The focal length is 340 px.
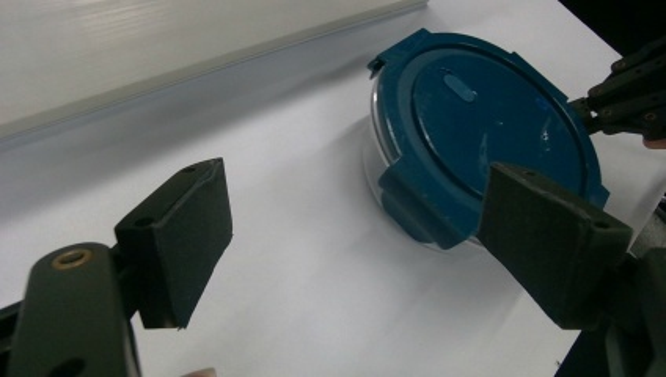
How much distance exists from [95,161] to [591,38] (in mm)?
560

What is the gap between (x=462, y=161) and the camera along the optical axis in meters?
0.18

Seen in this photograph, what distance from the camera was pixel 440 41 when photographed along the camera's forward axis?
0.22m

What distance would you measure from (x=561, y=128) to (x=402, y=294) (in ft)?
0.49

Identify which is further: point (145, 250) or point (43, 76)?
point (43, 76)

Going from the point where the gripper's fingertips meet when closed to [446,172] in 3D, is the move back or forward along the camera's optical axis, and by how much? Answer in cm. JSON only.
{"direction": "forward", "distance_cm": 6.4}

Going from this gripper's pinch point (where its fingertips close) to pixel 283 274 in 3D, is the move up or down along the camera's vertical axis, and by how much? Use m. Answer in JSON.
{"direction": "down", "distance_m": 0.042}

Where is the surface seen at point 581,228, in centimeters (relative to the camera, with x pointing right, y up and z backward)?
(5.3, -0.9, -7.1)

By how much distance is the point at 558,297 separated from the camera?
0.08 m

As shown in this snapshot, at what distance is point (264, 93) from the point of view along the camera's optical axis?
24.7cm

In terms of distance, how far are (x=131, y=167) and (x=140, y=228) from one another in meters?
0.15

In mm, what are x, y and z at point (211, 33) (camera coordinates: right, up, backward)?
(-86, 111, -243)

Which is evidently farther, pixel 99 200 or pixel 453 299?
pixel 453 299

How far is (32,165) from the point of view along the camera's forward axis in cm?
17.8

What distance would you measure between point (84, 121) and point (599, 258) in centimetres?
24.3

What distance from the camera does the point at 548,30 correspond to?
414mm

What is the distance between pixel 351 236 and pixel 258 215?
0.06 meters

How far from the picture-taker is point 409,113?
18.7 cm

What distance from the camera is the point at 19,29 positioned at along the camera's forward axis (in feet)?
0.66

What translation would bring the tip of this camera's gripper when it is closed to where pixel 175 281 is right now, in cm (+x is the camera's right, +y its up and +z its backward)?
(-4.5, -1.4, 3.8)

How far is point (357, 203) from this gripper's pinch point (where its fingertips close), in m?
0.12

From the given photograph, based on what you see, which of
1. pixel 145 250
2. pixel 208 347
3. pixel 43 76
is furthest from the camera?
pixel 43 76

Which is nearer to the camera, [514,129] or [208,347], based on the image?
[208,347]

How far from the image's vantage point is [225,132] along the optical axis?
223 millimetres

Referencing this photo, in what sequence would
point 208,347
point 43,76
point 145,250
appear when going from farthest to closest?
point 43,76 > point 208,347 > point 145,250

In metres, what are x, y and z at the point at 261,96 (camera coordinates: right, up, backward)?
(-0.050, 0.066, -0.245)

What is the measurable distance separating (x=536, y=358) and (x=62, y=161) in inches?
12.02
